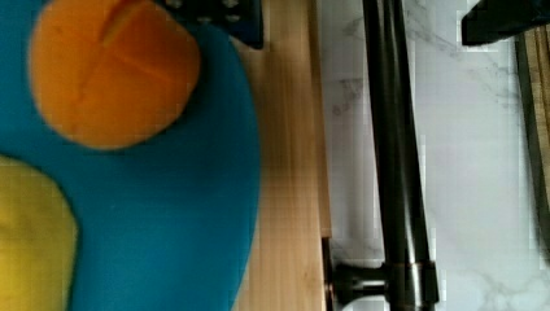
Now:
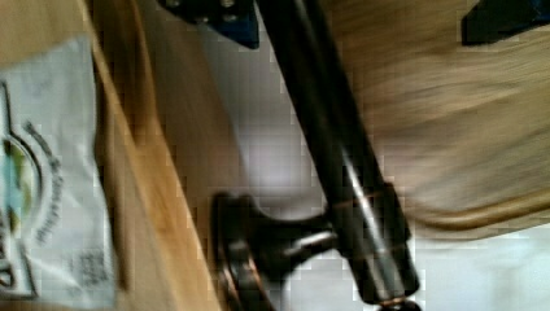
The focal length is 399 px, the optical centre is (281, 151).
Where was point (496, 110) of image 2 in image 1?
out of view
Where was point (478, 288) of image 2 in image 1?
out of view
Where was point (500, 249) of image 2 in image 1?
out of view
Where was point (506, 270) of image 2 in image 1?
out of view
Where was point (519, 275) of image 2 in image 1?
out of view
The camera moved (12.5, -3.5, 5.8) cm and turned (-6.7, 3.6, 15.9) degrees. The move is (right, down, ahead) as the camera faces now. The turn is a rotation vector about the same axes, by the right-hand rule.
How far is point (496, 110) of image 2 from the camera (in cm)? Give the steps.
Match in image 1: out of view, so can't triangulate
Depth ≈ 20.3 cm
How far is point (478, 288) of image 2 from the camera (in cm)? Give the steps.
Match in image 1: out of view, so can't triangulate
Depth ≈ 21.6 cm
